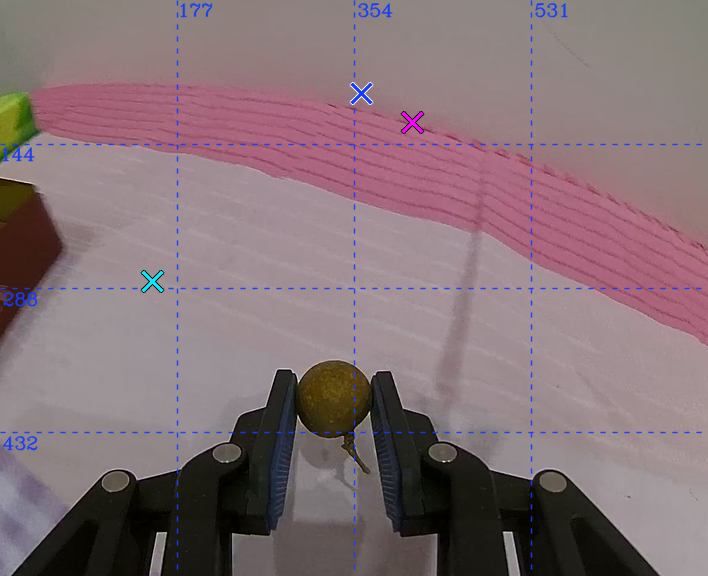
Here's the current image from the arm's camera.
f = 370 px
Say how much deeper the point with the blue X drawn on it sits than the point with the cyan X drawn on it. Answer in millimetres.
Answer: 154 mm.
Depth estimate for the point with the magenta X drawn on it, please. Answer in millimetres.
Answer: 360 mm.
